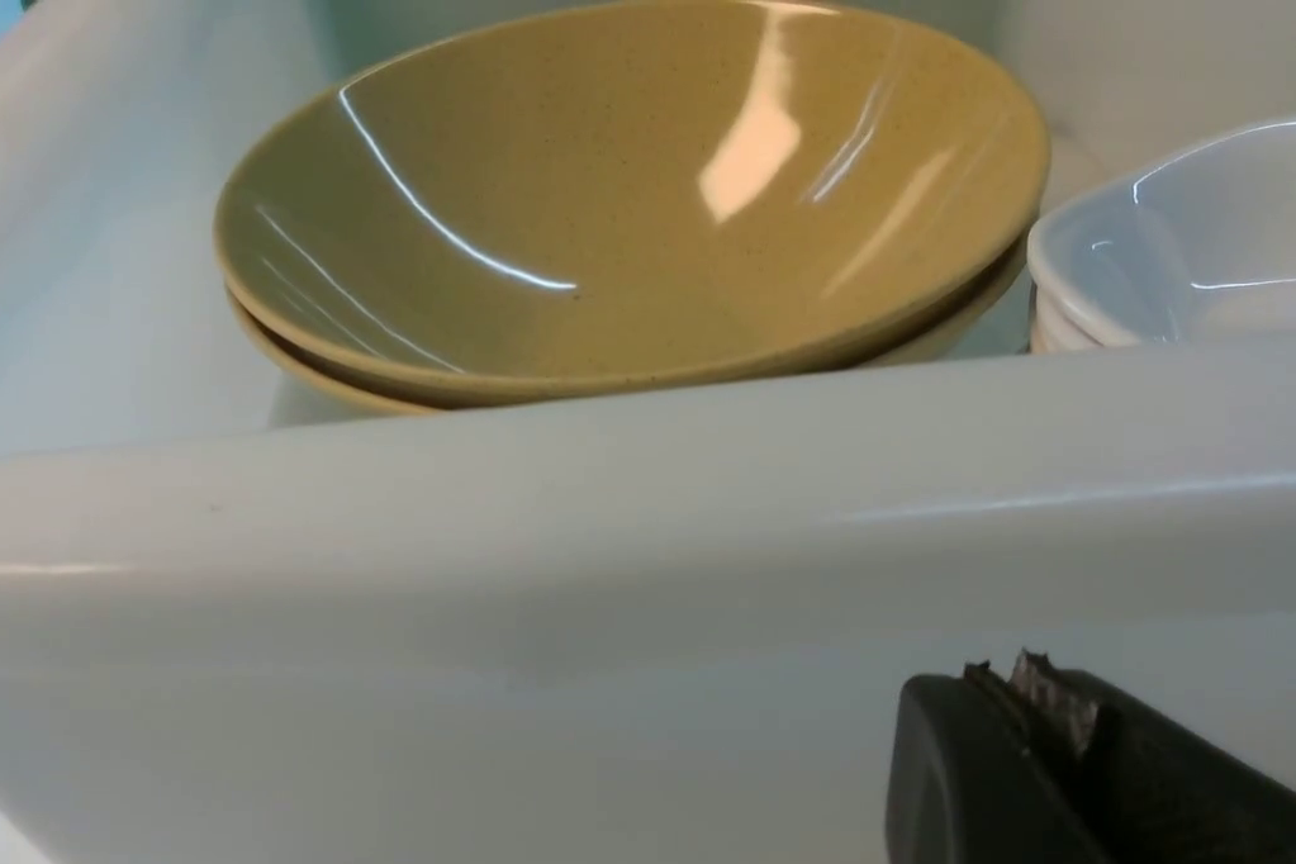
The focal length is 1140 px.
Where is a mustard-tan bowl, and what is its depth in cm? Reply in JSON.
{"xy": [637, 194], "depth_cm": 39.1}
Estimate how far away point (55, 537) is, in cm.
13.0
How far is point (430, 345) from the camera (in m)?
0.347
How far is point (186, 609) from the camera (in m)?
0.127
